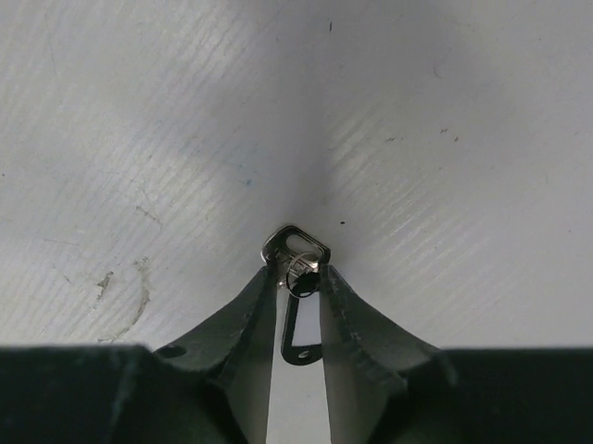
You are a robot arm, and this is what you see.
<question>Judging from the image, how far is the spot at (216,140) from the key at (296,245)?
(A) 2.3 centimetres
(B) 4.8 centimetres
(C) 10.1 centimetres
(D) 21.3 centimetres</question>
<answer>B</answer>
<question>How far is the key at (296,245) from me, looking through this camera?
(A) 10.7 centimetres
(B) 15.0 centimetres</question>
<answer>B</answer>
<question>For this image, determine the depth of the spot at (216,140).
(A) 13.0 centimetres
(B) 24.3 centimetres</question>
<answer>A</answer>
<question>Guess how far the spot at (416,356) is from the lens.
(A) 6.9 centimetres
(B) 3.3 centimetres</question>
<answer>A</answer>
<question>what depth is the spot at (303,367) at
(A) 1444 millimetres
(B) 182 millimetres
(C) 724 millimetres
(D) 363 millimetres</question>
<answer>B</answer>
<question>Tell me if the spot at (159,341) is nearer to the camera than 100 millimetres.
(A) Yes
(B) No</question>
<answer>B</answer>
